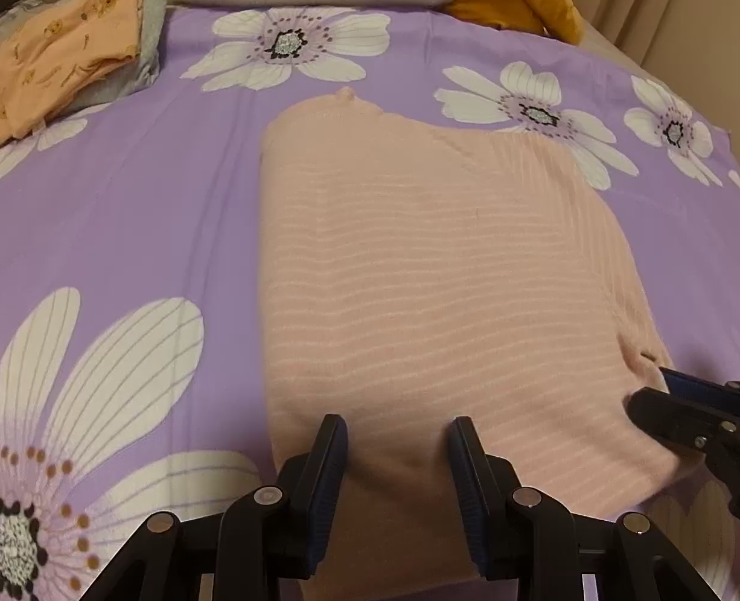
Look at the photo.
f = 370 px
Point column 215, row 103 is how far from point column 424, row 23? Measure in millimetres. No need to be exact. 277 millimeters
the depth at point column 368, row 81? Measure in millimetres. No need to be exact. 334 millimeters
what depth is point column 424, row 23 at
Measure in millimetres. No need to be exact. 371 millimeters
